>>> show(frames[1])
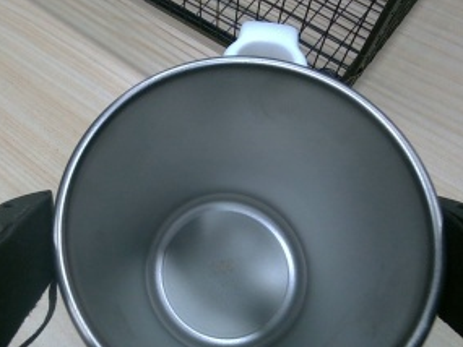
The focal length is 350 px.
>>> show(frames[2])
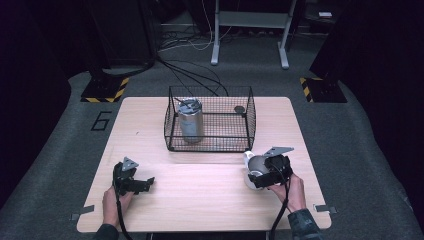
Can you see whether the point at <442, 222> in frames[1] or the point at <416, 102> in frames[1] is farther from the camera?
point at <416, 102> in frames[1]

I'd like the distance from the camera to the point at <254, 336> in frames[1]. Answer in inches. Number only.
4.1

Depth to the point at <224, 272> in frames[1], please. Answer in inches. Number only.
4.3

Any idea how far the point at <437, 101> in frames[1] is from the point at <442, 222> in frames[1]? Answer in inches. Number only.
6.8

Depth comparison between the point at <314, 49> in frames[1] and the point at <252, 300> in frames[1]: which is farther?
point at <314, 49> in frames[1]

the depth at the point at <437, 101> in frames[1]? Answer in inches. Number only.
8.7

